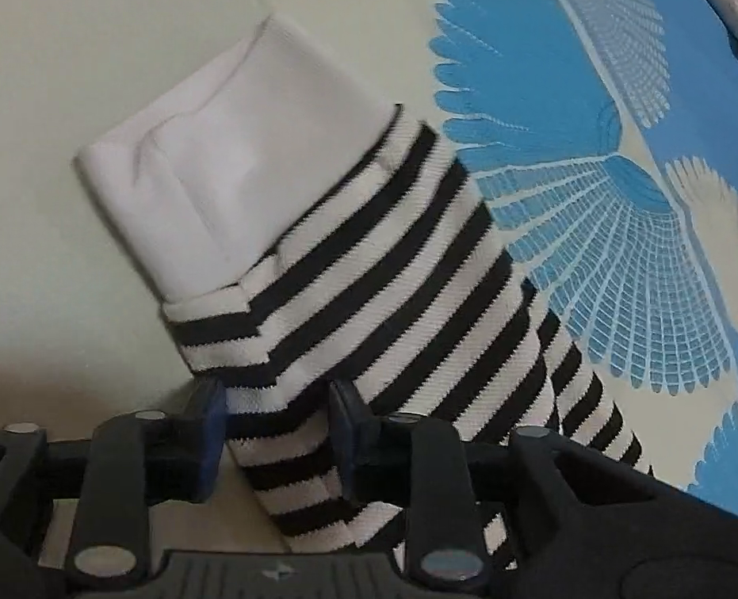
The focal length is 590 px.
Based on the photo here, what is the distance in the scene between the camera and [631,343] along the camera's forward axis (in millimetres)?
278

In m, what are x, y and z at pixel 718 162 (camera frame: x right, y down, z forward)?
(0.273, -0.097, 0.389)

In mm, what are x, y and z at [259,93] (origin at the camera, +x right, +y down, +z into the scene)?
(-40, -76, 208)

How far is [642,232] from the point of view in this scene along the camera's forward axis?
0.31 m

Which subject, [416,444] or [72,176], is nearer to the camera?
[416,444]

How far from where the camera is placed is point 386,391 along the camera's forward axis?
0.18m

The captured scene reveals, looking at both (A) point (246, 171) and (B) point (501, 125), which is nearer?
(A) point (246, 171)

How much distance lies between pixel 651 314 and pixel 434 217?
0.16 metres

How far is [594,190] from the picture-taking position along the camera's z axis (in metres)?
0.29

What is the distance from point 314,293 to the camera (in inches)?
7.23

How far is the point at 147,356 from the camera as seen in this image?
16.7 centimetres

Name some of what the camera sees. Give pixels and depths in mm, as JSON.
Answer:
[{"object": "striped sleeve", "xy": [380, 291], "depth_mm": 189}]

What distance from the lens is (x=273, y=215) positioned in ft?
0.64

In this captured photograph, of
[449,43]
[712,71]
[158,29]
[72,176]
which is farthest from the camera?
[712,71]

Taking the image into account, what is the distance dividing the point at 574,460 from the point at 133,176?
15.0 centimetres

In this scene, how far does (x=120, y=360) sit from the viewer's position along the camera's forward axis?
0.531ft

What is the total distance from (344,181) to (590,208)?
0.490 ft

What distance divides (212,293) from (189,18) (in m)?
0.11
